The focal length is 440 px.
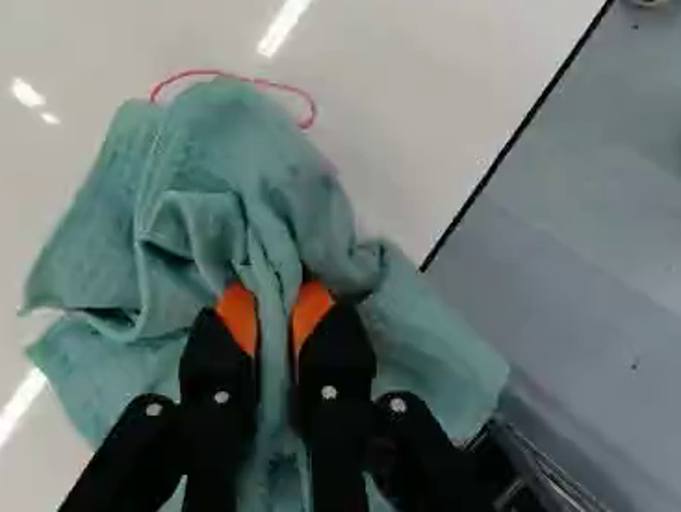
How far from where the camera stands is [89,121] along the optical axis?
223 mm

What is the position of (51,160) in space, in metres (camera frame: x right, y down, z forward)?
(-0.163, -0.053, 0.224)

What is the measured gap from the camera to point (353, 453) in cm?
11.5

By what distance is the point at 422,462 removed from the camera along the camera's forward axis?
11.6 cm

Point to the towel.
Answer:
[208, 192]

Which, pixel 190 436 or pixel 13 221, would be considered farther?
pixel 13 221

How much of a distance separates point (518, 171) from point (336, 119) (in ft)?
2.777

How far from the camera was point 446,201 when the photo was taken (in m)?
0.210

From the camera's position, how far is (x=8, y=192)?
22.6 centimetres

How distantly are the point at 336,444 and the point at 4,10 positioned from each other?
29.9cm

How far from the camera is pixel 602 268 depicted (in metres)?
0.958

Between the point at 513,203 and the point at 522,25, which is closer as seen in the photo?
the point at 522,25

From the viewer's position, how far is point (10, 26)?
226 mm

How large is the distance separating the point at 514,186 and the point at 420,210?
832mm

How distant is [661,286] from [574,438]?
0.336 metres

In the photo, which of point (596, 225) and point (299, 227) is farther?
point (596, 225)

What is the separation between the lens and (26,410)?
0.738 ft

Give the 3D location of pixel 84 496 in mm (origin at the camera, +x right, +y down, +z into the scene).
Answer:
(-58, 55, 97)
